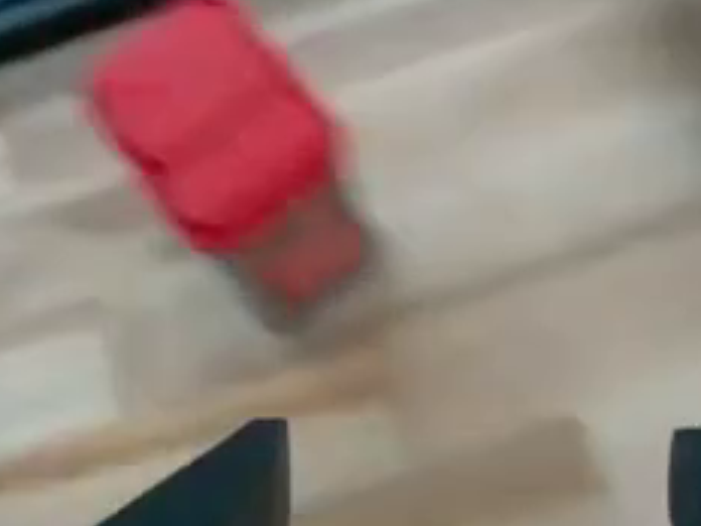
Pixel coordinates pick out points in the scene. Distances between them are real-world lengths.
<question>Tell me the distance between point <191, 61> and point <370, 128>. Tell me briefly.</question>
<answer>I'd say 0.090 m.</answer>
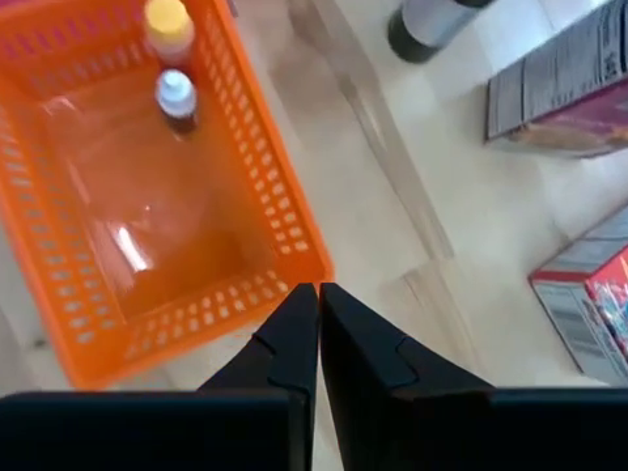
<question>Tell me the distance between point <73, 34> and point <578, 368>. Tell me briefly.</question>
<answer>I'd say 0.327 m.</answer>
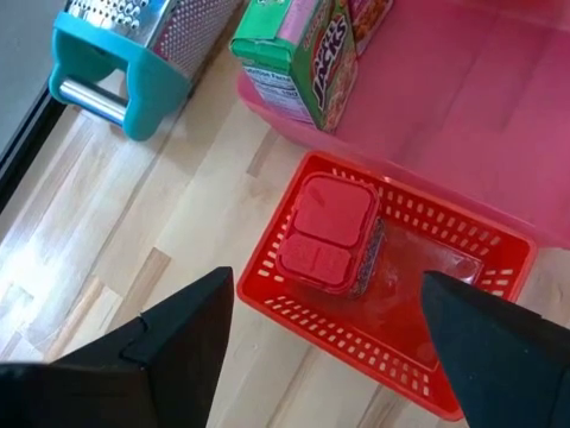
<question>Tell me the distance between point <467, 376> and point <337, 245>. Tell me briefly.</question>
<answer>I'd say 0.134 m.</answer>
